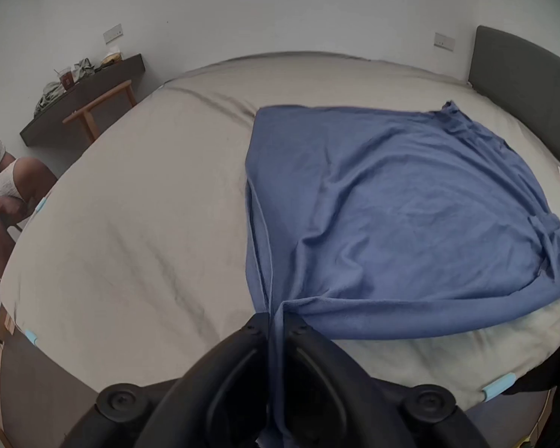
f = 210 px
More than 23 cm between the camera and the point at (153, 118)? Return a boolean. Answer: True
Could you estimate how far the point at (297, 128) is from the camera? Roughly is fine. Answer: About 37 cm
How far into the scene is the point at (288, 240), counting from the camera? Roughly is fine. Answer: About 21 cm
